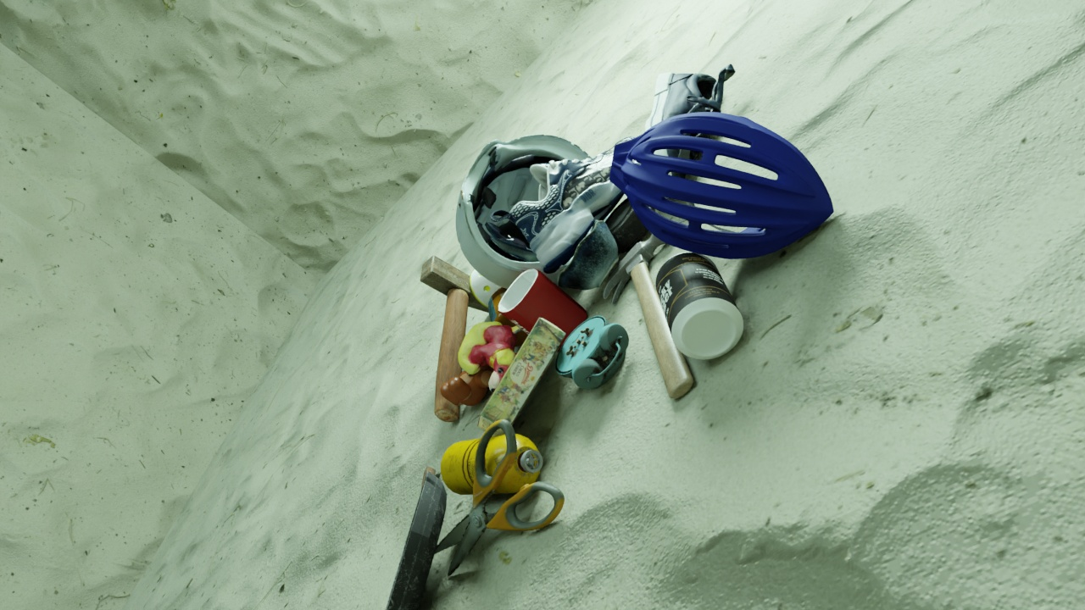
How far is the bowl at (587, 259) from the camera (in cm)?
108.1
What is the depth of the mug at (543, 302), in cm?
112.5
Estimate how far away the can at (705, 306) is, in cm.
82.1
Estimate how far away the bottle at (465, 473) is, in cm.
94.3
